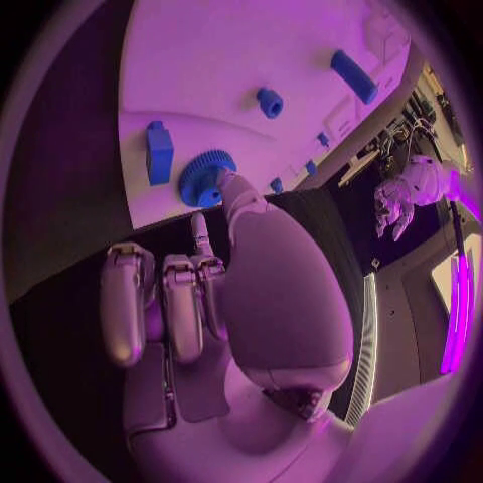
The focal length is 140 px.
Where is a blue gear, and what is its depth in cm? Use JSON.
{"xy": [205, 178], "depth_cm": 11.2}
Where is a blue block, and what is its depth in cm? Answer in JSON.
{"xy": [160, 151], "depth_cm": 5.6}
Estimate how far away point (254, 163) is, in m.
0.157
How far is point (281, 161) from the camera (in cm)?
18.7
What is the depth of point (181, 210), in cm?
15.5
